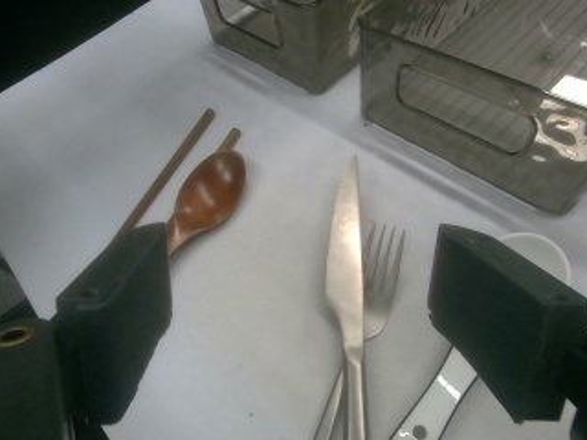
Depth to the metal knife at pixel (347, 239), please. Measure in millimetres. 234 mm.
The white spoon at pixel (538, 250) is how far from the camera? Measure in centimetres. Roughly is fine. 21 cm.
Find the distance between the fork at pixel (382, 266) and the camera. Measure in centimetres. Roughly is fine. 24 cm.
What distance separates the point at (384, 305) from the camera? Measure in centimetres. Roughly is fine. 23 cm.
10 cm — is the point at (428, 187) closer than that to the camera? Nope.
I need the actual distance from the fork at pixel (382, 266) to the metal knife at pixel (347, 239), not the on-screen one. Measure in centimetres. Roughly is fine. 3 cm.
